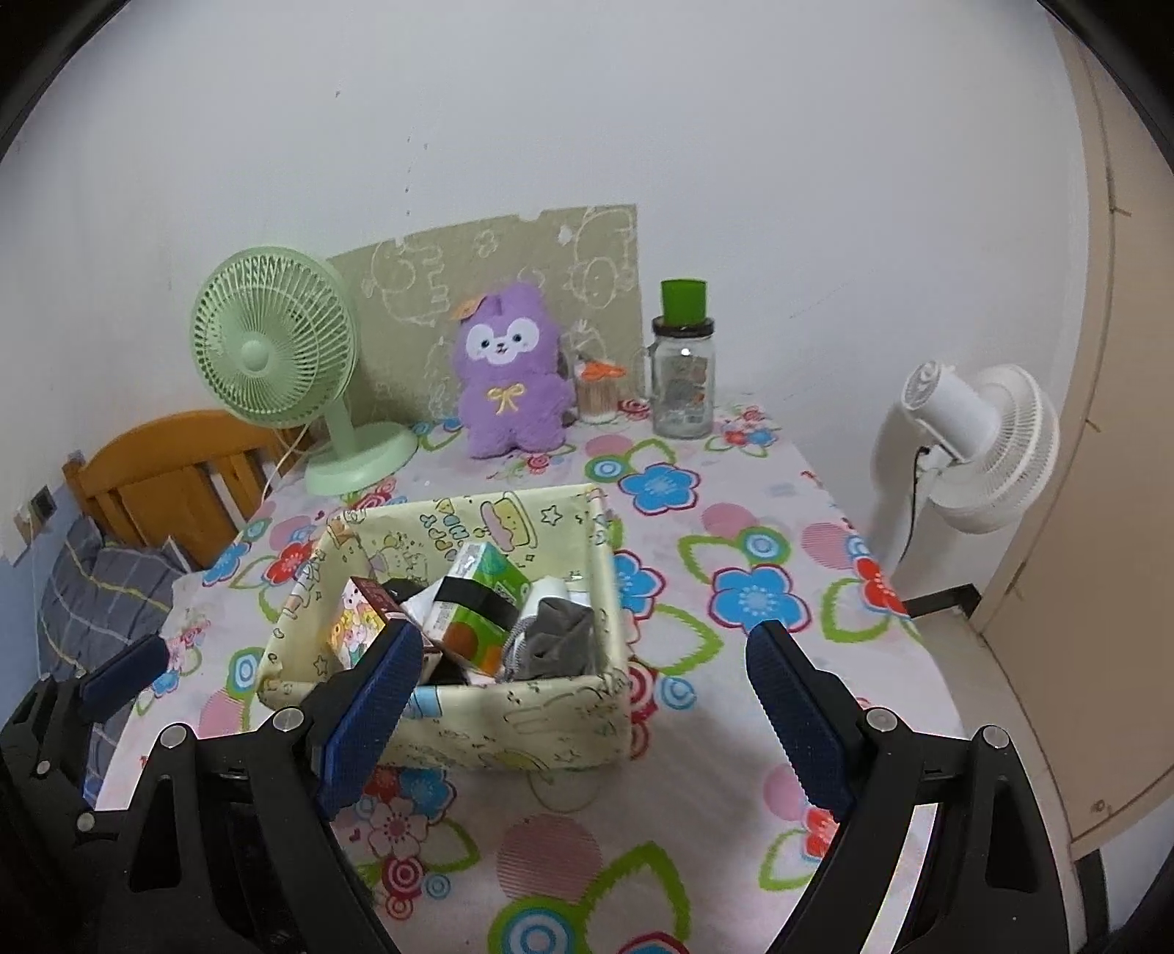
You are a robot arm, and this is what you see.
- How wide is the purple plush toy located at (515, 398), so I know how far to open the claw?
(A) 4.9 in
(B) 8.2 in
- A
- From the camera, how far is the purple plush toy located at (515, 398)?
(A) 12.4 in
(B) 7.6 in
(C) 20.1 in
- C
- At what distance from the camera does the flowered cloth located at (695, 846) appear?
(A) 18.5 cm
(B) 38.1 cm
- A
